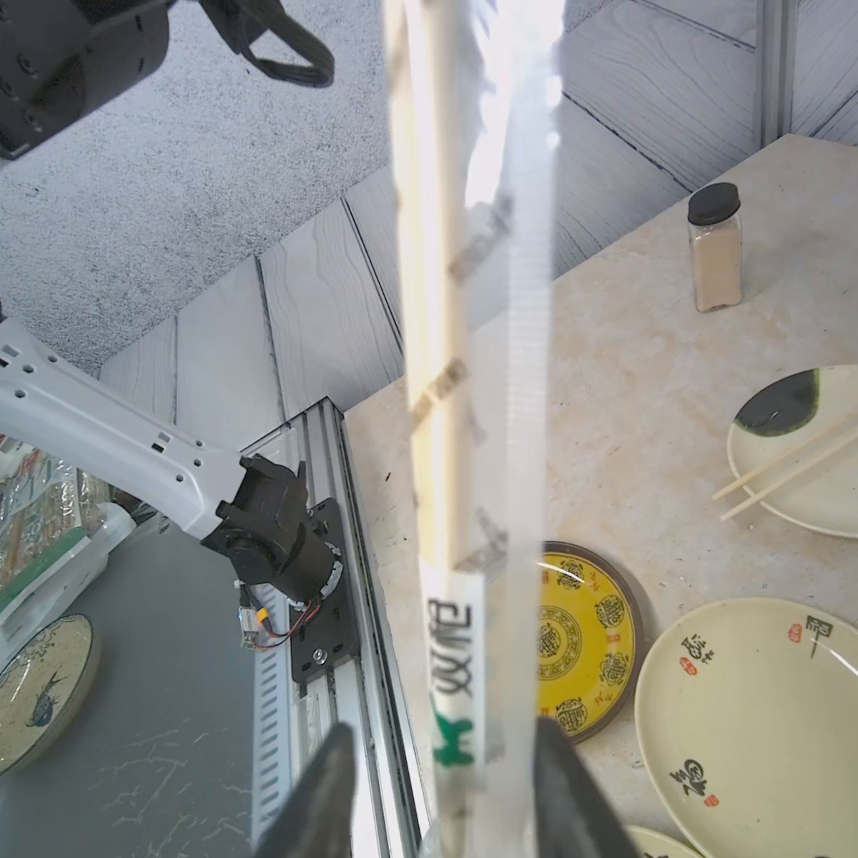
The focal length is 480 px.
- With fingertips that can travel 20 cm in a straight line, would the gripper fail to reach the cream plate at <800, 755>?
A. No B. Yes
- B
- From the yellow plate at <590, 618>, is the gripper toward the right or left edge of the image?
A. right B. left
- B
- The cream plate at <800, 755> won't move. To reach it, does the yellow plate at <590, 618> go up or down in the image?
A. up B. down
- B
